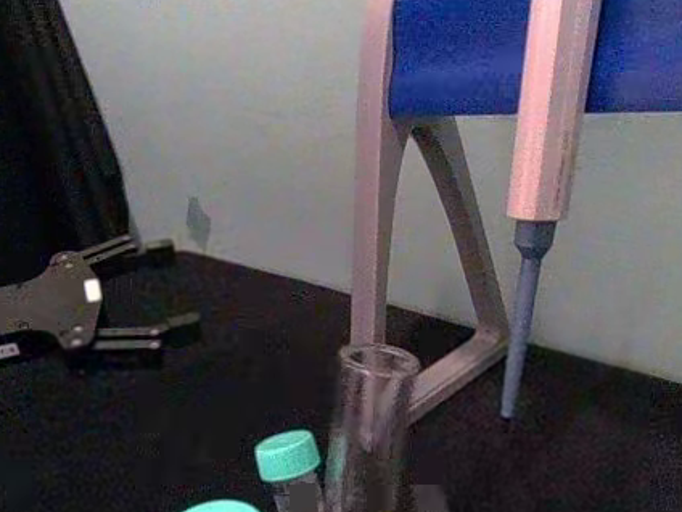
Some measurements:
Please report the distance between the lens and the tube at (365, 467). (in inches) Roughly is fine.
The tube at (365, 467) sits 5 inches from the camera.

Give the depth of the spot at pixel (660, 34) relative to the camera. (in inches) Roughly is fine.
Along the camera's viewing axis, the spot at pixel (660, 34) is 10 inches out.

From where this photo was taken, how far away is the spot at pixel (23, 458), in inches? Roughly is fine.
In camera coordinates, the spot at pixel (23, 458) has a depth of 18 inches.

Looking at this photo, what's the depth of the spot at pixel (20, 211), in inches? Roughly is fine.
Seen from the camera, the spot at pixel (20, 211) lies at a depth of 37 inches.

Let me know the depth of the spot at pixel (272, 126). (in inches) Roughly is fine.
The camera sees the spot at pixel (272, 126) at a depth of 26 inches.

I wonder if the spot at pixel (69, 107) is further away from the camera than the spot at pixel (155, 66). Reply YES or NO.
YES

Check: the spot at pixel (0, 227) nearer than 50 inches to camera? Reply YES or NO.
YES

